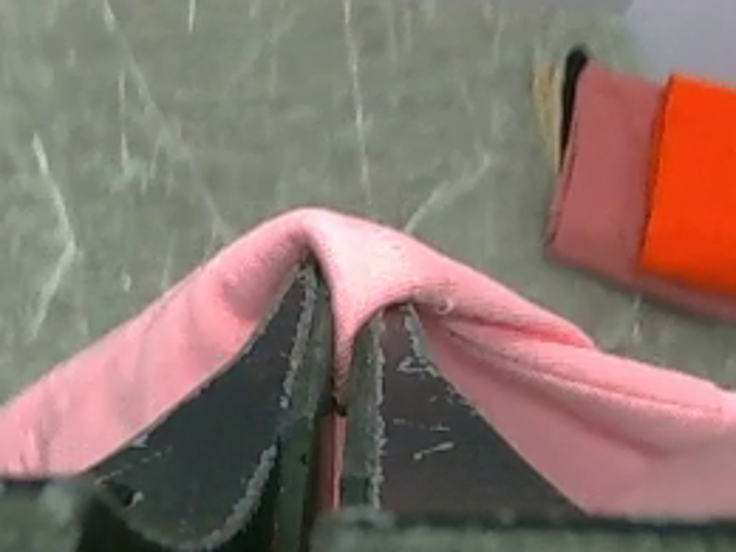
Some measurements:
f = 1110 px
### Please determine how far apart the surface at 321,18 and the surface at 423,409 are. Answer in a sentence.
It's about 35.8 inches.

### Tell me the distance between the camera and the surface at 655,193. Tell me briefly.
About 35.3 inches from the camera.

### When you look at this photo, can you tell me which of the two, the surface at 332,290 or the surface at 607,225, is positioned farther away from the camera that took it? Answer in a sentence.
The surface at 607,225 is more distant.

